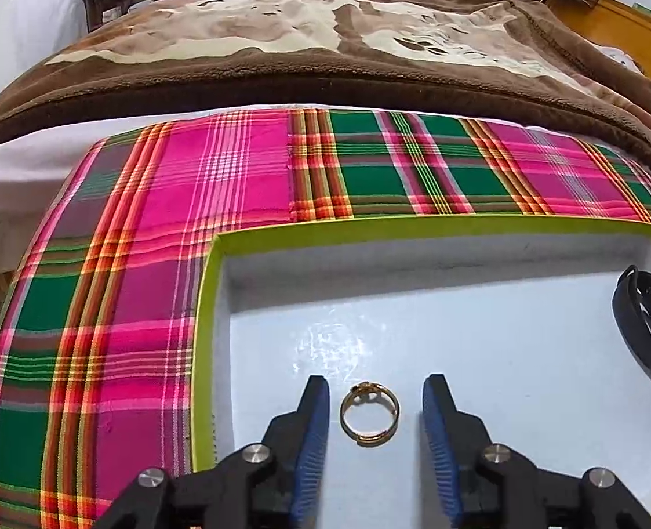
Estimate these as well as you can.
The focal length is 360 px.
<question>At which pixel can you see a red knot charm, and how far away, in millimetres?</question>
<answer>red knot charm not visible</answer>
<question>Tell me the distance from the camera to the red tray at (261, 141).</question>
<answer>not in the image</answer>
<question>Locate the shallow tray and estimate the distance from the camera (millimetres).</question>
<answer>(286, 236), 145 mm</answer>
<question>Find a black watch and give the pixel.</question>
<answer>(635, 323)</answer>
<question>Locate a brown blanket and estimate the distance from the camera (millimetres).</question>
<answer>(264, 63), 372 mm</answer>
